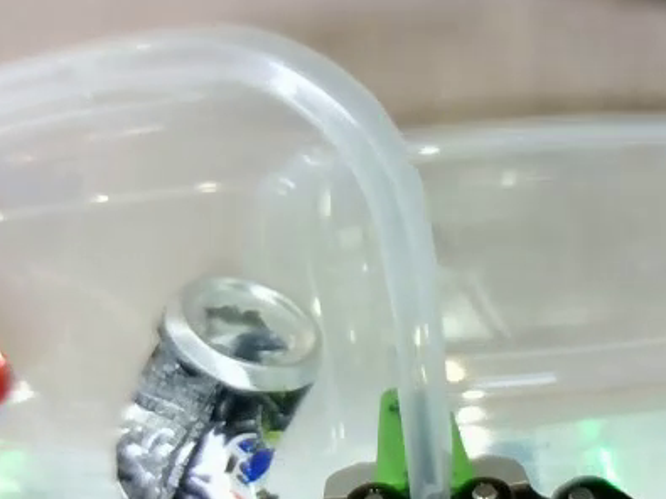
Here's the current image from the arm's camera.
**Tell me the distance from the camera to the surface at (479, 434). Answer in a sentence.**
I'd say 15.9 in.

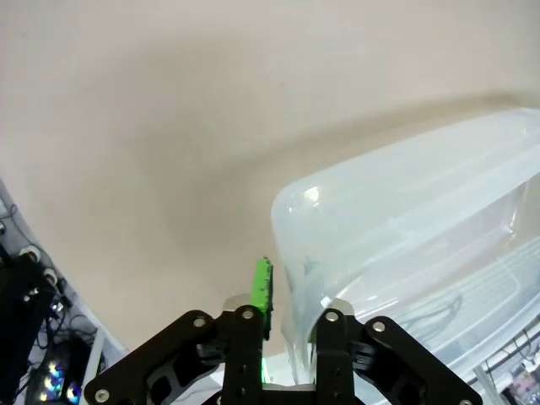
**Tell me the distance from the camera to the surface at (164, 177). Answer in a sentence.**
I'd say 8.0 in.

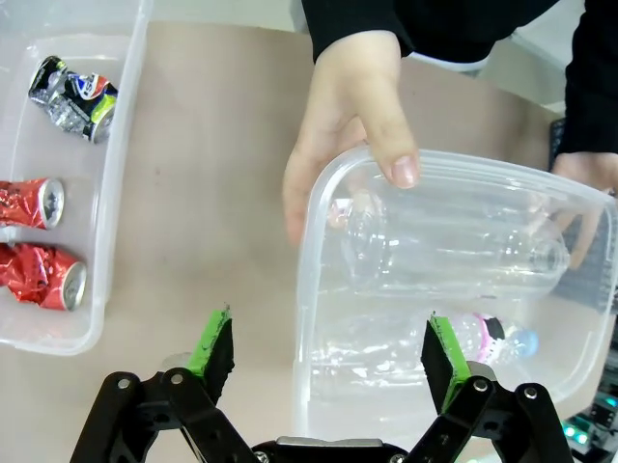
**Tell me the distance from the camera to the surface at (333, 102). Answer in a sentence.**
I'd say 8.0 in.

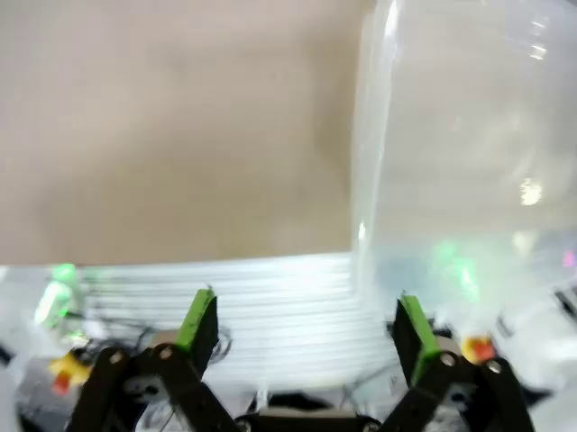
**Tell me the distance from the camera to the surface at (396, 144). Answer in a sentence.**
I'd say 9.9 in.

